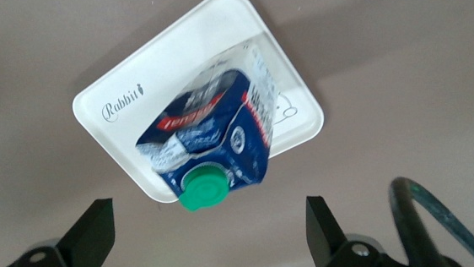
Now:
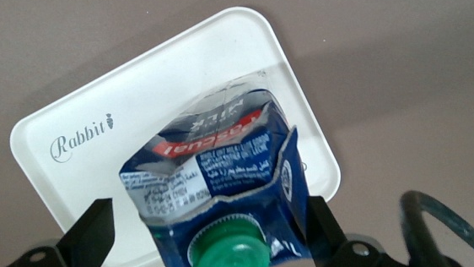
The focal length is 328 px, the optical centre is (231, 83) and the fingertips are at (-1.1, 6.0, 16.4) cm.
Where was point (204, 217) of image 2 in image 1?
[185, 166]
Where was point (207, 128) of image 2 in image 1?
[194, 104]
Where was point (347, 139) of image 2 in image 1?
[329, 87]
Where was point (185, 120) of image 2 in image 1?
[184, 95]
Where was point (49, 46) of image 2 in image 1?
[85, 37]
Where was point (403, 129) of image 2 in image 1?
[376, 75]
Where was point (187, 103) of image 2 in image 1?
[194, 72]
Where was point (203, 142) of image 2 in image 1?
[189, 117]
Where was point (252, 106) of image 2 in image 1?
[222, 87]
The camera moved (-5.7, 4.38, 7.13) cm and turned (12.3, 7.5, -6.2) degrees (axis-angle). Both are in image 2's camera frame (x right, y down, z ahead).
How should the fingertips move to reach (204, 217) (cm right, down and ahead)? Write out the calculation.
Same point in image 1: (185, 166)
Lens distortion: small
With the camera's turn undone = (185, 166) rotated by (-12.3, -7.5, 6.2) degrees = (120, 242)
Parallax in x = 120 − 204 = -84 px
Pixels from centre = 120 − 231 = -111 px
Depth = (focal length × move right − pixels from centre × move ahead) / parallax = (328 × (-5.7) − (-111) × 7.13) / (-84) = (-1869.6 − (-791.43)) / (-84) = -1078.17 / (-84) = 12.8 cm
Right of the camera = (x − centre x) × depth / focal length = (204 − 231) × 12.8 / 328 = -1.1 cm
Down from the camera = (y − centre y) × depth / focal length = (217 − 83) × 12.8 / 328 = 5.2 cm
From the fingertips = (right, down, depth) − fingertips = (-1.1, 5.2, 12.8) − (-1.1, 6.0, 16.4) = (0.0, -0.8, -3.6) cm
Between the fingers? maybe
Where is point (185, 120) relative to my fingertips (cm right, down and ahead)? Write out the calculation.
Same point in image 1: (184, 95)
Lens distortion: small
With the camera's turn undone = (184, 95) rotated by (-12.3, -7.5, 6.2) degrees = (132, 161)
Parallax in x = 132 − 185 = -53 px
Pixels from centre = 132 − 231 = -99 px
Depth = (focal length × move right − pixels from centre × move ahead) / parallax = (328 × (-5.7) − (-99) × 7.13) / (-53) = (-1869.6 − (-705.87)) / (-53) = -1163.73 / (-53) = 22.0 cm
Right of the camera = (x − centre x) × depth / focal length = (185 − 231) × 22.0 / 328 = -3.1 cm
Down from the camera = (y − centre y) × depth / focal length = (120 − 83) × 22.0 / 328 = 2.5 cm
From the fingertips = (right, down, depth) − fingertips = (-3.1, 2.5, 22.0) − (-1.1, 6.0, 16.4) = (-2.0, -3.5, 5.6) cm
Between the fingers? no
